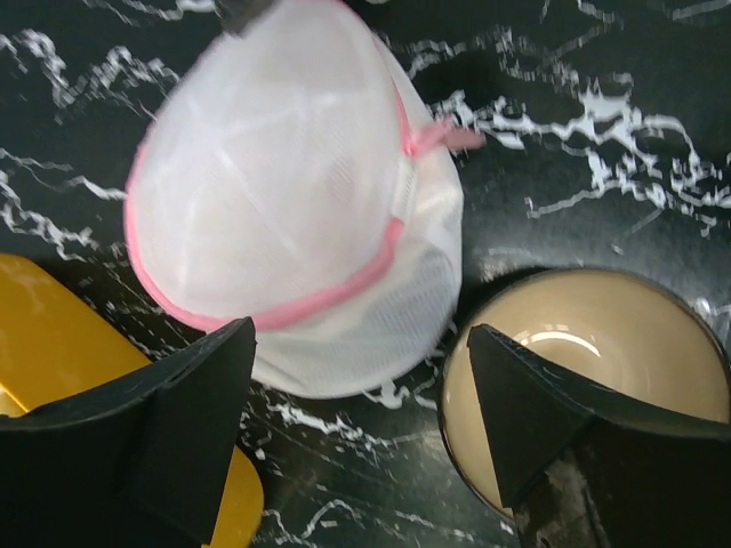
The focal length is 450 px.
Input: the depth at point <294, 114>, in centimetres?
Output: Point <294, 114> lies at roughly 17.4 centimetres from the camera.
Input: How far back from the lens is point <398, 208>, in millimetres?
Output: Relative to the camera, point <398, 208> sits at a depth of 174 millimetres.
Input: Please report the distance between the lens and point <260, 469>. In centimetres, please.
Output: The estimated depth of point <260, 469> from the camera is 30.6 centimetres.
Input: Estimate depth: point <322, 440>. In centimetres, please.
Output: Point <322, 440> lies at roughly 29.7 centimetres from the camera.
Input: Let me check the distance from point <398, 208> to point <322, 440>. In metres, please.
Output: A straight line from point <398, 208> to point <322, 440> would be 0.187 metres long.
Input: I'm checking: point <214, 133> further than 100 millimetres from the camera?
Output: yes
